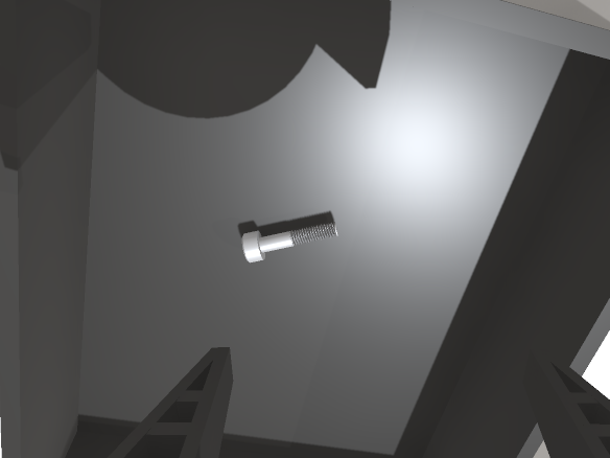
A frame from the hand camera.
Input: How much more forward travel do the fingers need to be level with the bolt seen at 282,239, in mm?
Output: Looks like 90 mm.
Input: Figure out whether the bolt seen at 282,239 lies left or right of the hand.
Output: Left, judging by the image.
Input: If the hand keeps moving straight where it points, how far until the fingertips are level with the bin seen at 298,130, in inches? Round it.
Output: Roughly 4 in.
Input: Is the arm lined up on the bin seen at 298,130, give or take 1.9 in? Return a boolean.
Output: true
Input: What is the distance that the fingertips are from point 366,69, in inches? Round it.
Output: Roughly 4 in.
